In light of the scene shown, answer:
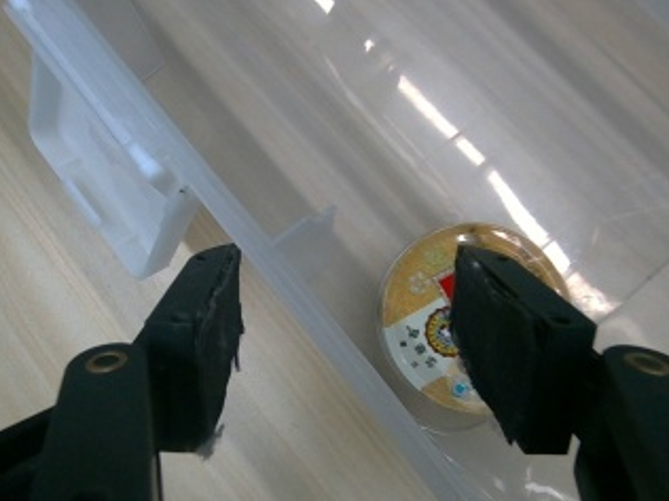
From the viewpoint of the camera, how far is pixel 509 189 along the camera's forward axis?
0.208 meters

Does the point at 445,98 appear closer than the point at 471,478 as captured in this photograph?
No

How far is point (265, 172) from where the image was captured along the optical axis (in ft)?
0.673

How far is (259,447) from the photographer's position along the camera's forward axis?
0.612 feet

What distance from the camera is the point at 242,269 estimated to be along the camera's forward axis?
19.8 cm

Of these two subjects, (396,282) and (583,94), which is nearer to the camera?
(396,282)

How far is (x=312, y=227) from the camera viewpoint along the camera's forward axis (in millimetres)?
202

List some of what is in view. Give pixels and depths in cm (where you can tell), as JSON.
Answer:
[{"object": "latch", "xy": [106, 182]}, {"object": "round gold label", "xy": [420, 305], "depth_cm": 17.1}]

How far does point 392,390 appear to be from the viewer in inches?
7.54

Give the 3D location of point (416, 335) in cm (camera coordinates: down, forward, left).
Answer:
(3.1, 16.9, -2.9)

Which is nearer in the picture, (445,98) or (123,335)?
(123,335)

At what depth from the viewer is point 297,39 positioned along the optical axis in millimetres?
216

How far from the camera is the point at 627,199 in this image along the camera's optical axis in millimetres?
209

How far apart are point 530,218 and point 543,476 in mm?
106

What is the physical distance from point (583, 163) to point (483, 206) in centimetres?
4.9

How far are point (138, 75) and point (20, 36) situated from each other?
0.208ft

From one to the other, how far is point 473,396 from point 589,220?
3.85 inches

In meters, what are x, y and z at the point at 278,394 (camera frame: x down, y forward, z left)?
(0.060, 0.190, 0.023)
